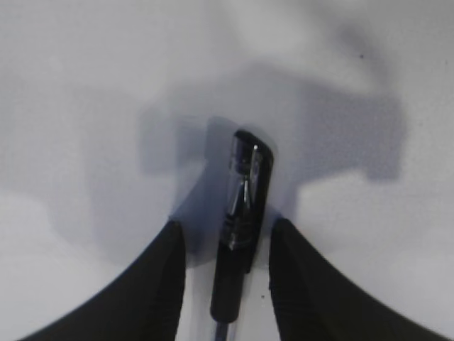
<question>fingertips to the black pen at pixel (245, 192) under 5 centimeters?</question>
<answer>yes</answer>
